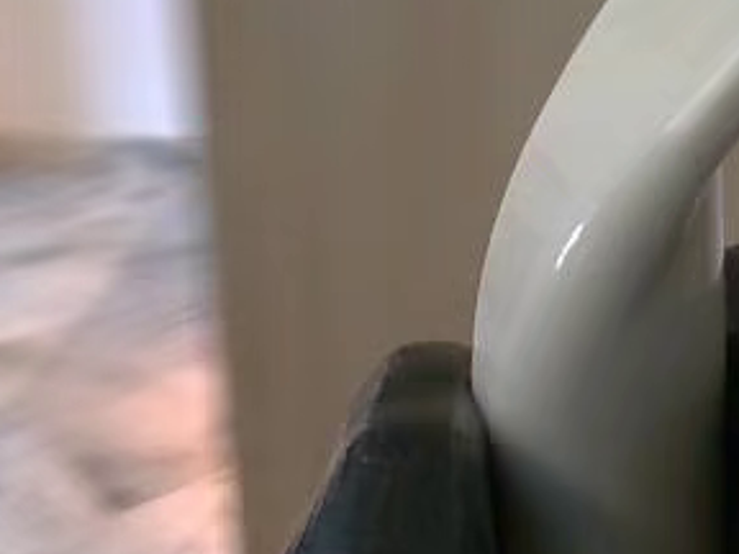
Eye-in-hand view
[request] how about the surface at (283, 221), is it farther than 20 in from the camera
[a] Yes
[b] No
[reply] [a] Yes
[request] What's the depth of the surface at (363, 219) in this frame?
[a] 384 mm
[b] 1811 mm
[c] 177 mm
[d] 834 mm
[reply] [d] 834 mm
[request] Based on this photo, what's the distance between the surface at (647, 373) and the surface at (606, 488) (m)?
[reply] 0.010 m
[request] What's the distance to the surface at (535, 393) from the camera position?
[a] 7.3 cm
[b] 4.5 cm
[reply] [a] 7.3 cm
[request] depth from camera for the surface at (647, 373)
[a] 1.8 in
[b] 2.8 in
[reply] [b] 2.8 in
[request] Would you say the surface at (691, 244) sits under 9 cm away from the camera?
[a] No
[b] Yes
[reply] [b] Yes
